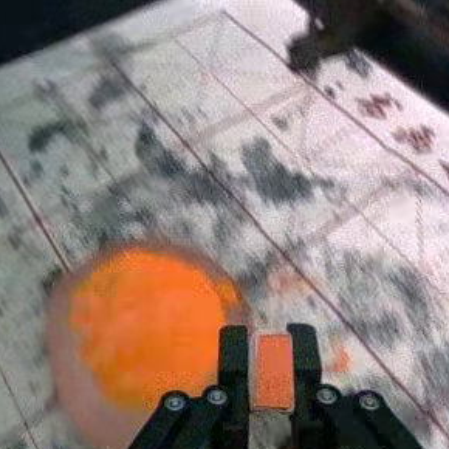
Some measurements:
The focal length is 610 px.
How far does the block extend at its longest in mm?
18 millimetres.
